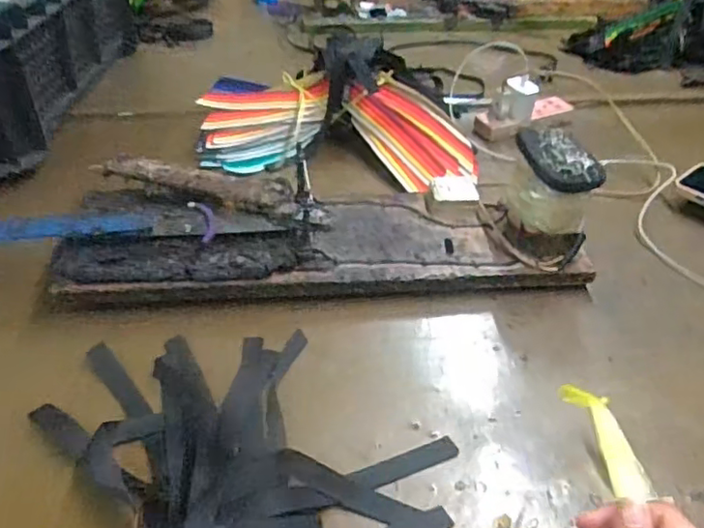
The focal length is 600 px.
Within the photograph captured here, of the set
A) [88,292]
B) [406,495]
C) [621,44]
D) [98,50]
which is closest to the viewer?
[406,495]

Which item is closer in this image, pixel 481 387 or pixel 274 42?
pixel 481 387

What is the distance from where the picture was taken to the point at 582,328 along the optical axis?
557 mm

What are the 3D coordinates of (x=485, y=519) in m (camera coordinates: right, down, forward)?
(0.090, 0.173, 0.413)

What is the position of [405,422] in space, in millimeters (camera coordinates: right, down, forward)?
(41, 123, 472)

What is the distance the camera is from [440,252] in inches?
23.67

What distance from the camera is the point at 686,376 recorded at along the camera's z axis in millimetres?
518

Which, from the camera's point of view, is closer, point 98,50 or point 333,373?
point 333,373

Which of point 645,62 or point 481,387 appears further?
point 645,62

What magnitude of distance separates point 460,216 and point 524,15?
757 millimetres

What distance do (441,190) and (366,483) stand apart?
13.20 inches

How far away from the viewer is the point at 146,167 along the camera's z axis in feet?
2.052

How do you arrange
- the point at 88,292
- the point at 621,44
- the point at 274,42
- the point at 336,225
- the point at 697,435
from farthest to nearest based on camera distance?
the point at 274,42 > the point at 621,44 > the point at 336,225 > the point at 88,292 > the point at 697,435

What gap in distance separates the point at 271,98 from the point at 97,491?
57.1 cm

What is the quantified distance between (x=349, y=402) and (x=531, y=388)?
151mm

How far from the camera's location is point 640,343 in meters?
0.541

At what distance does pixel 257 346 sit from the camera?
528 mm

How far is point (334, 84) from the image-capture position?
78.0 centimetres

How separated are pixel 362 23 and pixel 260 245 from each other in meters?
0.801

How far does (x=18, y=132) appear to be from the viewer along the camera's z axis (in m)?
0.710

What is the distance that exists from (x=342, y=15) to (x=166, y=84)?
16.31 inches

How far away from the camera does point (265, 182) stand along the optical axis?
0.594 metres

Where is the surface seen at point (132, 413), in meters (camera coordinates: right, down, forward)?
(-0.177, 0.120, 0.479)
